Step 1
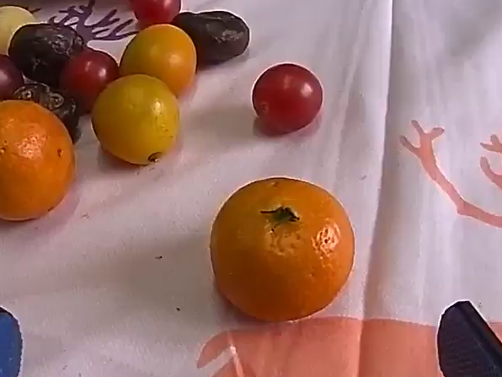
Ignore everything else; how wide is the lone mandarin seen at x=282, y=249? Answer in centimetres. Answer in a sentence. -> The width across the lone mandarin seen at x=282, y=249 works out to 4.2 centimetres.
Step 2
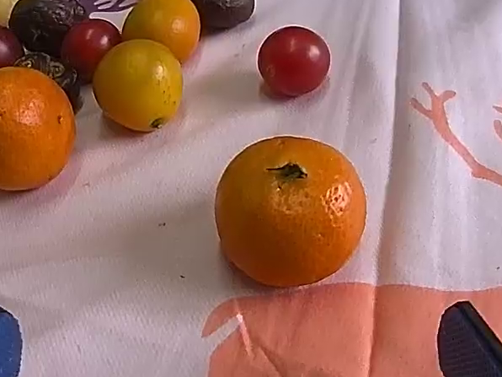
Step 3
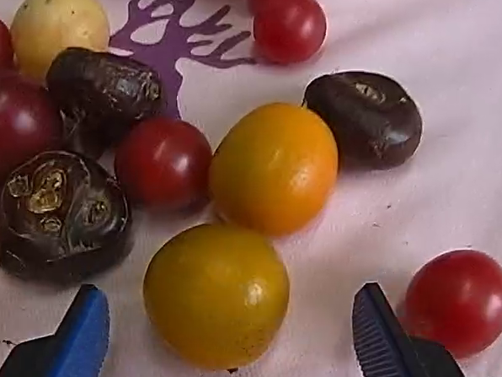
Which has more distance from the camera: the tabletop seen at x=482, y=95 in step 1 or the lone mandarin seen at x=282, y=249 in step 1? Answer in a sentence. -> Given the lone mandarin seen at x=282, y=249 in step 1 and the tabletop seen at x=482, y=95 in step 1, the farther one from the lens is the tabletop.
